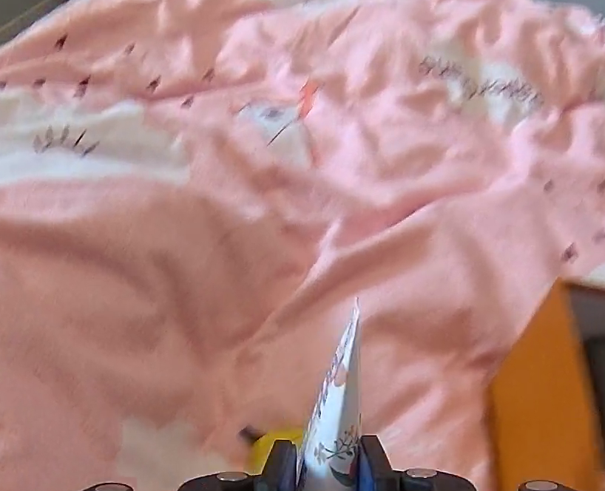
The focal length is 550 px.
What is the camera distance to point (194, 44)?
22.04 inches

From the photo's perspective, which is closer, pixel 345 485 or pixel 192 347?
pixel 345 485

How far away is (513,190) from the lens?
437mm

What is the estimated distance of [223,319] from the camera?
330mm

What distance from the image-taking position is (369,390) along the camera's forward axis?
313mm

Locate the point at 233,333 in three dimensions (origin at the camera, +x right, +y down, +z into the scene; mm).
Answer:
(-42, 53, 333)

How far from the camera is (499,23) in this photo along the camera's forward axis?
27.15 inches

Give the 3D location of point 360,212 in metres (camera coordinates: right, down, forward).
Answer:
(0.042, -0.024, 0.404)

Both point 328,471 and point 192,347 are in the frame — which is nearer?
point 328,471

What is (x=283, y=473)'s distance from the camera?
109mm

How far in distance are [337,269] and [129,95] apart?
10.74 inches

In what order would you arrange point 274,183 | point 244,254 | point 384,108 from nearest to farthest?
point 244,254, point 274,183, point 384,108

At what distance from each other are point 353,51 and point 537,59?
0.26 m

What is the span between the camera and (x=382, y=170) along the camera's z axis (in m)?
0.45

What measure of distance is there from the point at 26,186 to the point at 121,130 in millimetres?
103

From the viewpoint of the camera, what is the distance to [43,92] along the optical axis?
0.40m

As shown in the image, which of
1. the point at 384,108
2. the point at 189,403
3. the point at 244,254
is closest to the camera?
the point at 189,403

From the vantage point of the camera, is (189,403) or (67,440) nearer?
(67,440)

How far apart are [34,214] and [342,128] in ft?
0.98

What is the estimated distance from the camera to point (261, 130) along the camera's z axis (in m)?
0.47

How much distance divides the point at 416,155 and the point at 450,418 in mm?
252

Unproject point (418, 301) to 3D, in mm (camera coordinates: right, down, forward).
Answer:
(75, 35, 350)

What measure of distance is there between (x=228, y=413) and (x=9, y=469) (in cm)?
15.8
